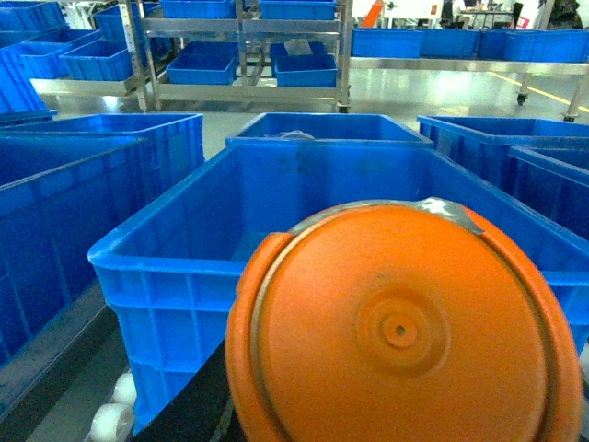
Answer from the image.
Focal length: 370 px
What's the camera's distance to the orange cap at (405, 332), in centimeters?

7.0 cm.

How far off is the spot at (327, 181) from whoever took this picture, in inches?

24.0 in.

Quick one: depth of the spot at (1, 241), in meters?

0.335 m.

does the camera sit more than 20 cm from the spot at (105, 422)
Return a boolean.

True

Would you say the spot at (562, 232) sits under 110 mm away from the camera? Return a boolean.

False

